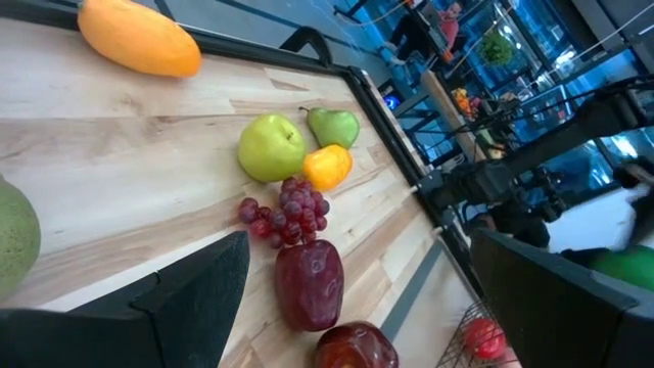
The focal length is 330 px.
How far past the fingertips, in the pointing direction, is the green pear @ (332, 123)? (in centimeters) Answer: Something like 42.3cm.
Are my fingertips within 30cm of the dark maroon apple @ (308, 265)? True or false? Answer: True
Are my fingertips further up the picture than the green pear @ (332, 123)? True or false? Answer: False.
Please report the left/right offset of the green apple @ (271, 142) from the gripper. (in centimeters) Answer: 7.5cm left to line up with the green apple @ (271, 142).
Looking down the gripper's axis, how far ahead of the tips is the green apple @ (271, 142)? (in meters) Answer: About 0.258m along the axis.
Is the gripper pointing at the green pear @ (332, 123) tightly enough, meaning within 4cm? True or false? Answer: True
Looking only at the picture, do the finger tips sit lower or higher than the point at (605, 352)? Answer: In the picture, the finger tips appear higher than the point at (605, 352).
